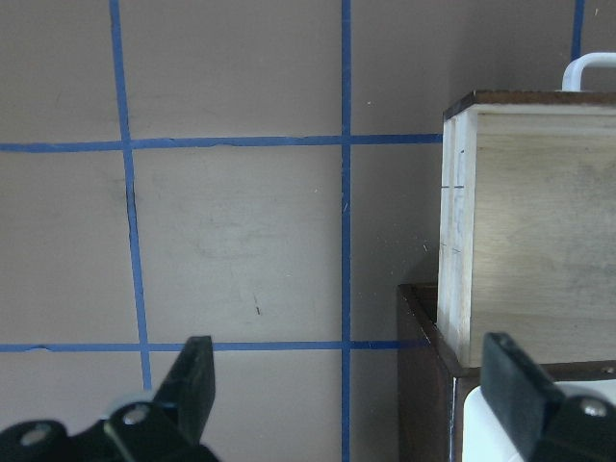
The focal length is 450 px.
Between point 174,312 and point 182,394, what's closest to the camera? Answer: point 182,394
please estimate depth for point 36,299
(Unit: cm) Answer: ~52.0 cm
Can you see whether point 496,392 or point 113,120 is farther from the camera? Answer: point 113,120
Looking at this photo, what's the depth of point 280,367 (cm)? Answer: ~53.2 cm
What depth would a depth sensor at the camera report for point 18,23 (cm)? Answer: ~46.7 cm
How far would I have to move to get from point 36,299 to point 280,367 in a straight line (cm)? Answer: ~29.4 cm
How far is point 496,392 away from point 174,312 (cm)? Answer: ~44.8 cm
